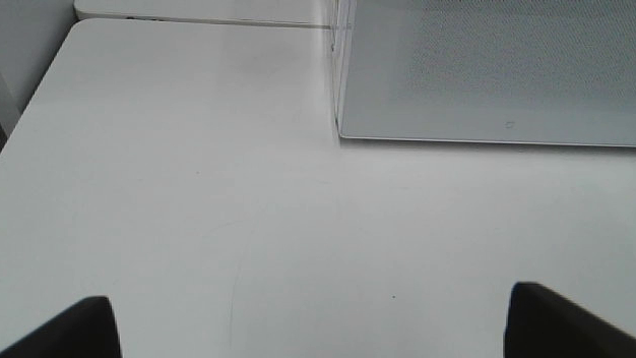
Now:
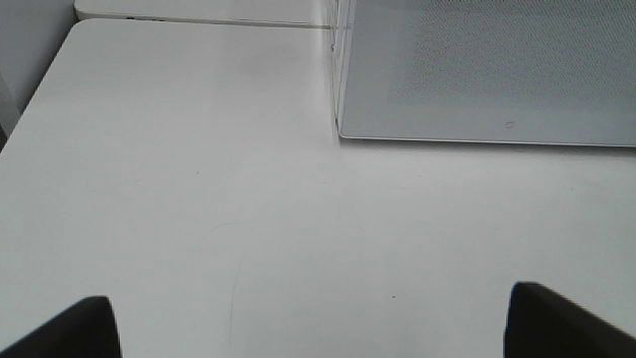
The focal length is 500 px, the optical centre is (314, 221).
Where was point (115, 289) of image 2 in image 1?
[115, 289]
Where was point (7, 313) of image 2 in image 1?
[7, 314]
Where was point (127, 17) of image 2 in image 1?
[127, 17]
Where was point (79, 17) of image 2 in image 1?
[79, 17]
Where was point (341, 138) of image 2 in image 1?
[342, 138]
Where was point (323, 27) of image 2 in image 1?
[323, 27]
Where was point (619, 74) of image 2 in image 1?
[619, 74]
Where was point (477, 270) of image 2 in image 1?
[477, 270]
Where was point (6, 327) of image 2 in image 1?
[6, 328]
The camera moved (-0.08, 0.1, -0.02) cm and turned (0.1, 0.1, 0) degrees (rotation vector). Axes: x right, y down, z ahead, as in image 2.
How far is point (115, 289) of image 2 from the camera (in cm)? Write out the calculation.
Same point in image 1: (115, 289)
Lens distortion: small
Corrected for the turn = (115, 289) rotated by (-0.1, -0.1, 0) degrees = (114, 290)
Parallax in x = 114 - 115 = -1 px, too small to triangulate
Depth ≈ 41.3 cm
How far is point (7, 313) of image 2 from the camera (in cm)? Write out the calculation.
Same point in image 1: (7, 314)
Lens distortion: small
Corrected for the turn = (7, 314) rotated by (-0.1, -0.1, 0) degrees = (6, 315)
Parallax in y = 315 - 313 = 2 px, too small to triangulate
Depth ≈ 39.4 cm
